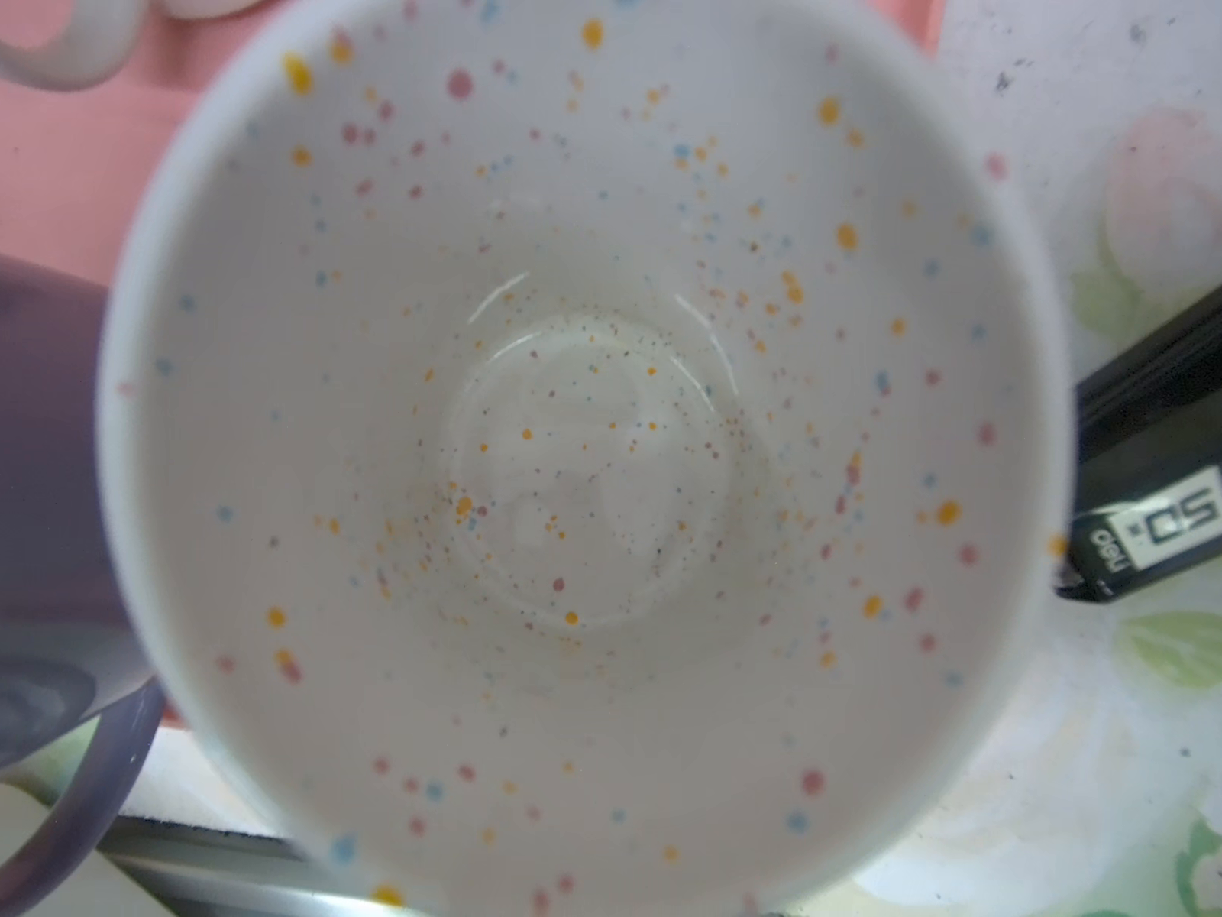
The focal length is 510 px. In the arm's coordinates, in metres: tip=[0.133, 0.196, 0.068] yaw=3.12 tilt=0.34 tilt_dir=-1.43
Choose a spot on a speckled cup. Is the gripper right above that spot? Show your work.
Speckled cup: pixel (581, 445)
Where the gripper would land: (599, 639)
Error right in the picture ≈ -0.004 m
Error up in the picture ≈ 0.054 m
Picture right, in the arm's axes = (cos(yaw), sin(yaw)) = (cos(3.12), sin(3.12)) = (-1.000, 0.022)
Picture up, in the arm's axes = (-sin(yaw), cos(yaw)) = (-0.022, -1.000)
Move = error right · picture right + error up · picture up = -0.004 · (-1.000, 0.022) + 0.054 · (-0.022, -1.000) = (0.003, -0.054) m
Goal = tip + move = (0.133, 0.196) + (0.003, -0.054) = (0.136, 0.142) m
Length of the move = √(0.003² + (-0.054)²) = 0.054 m
Lined up (within 0.02 m)? 0.054 ≥ 0.02, so no
